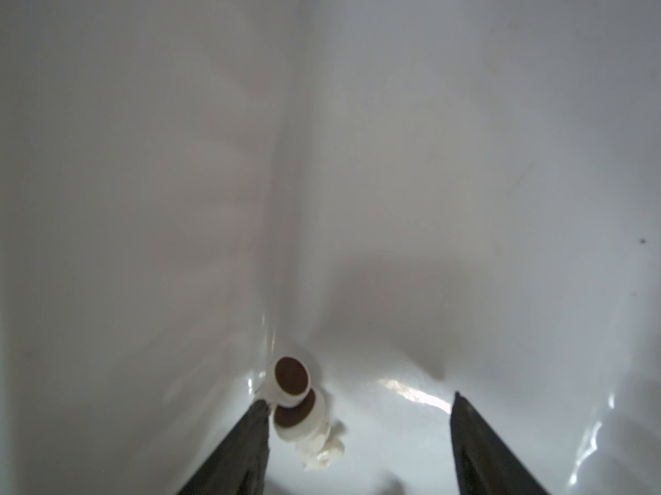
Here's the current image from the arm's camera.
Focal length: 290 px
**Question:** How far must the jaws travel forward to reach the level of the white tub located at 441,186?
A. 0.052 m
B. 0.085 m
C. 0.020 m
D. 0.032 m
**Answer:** D.

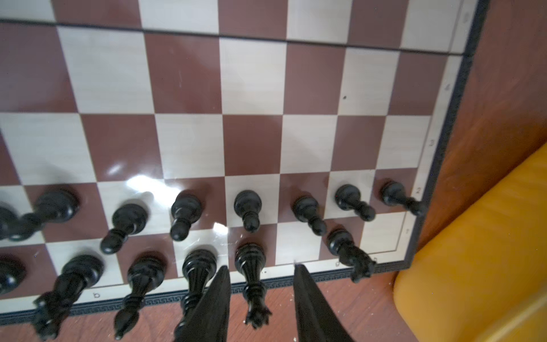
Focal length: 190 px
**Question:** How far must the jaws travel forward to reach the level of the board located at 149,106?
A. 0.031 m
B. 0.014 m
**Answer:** A.

